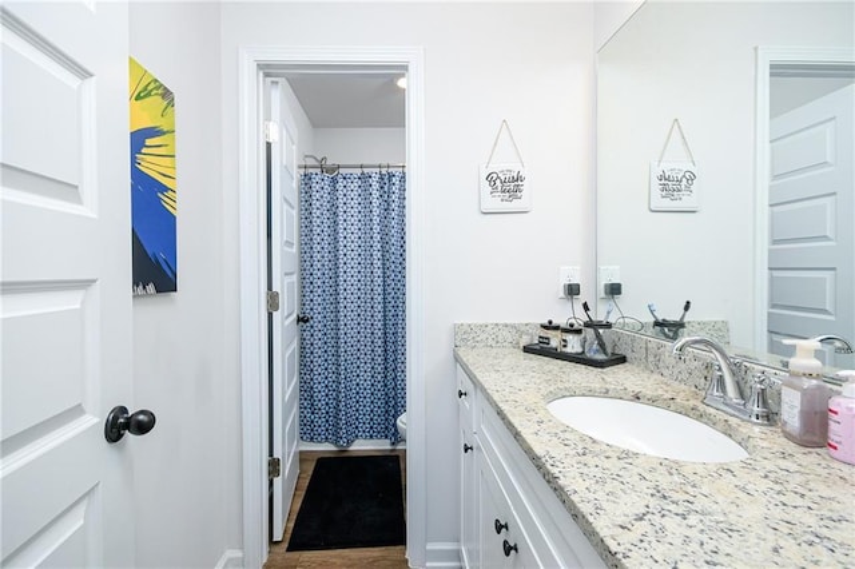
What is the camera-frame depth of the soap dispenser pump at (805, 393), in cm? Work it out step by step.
Opposite edges: (805, 339), (805, 447)
Physical span parallel to the image plane ≈ 19.2 cm
Apparent span = 447 - 339 = 108 px
Focal length ≈ 370 px
Depth = focal length · physical span / apparent span = 370 · 19.2 / 108 = 65.8 cm
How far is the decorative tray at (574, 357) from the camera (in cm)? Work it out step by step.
Opposite edges: (522, 349), (625, 362)
Physical span parallel to the image plane ≈ 35.9 cm
Apparent span = √((625 - 522)² + (362 - 349)²) = 104 px
Depth = focal length · physical span / apparent span = 370 · 35.9 / 104 = 127.7 cm
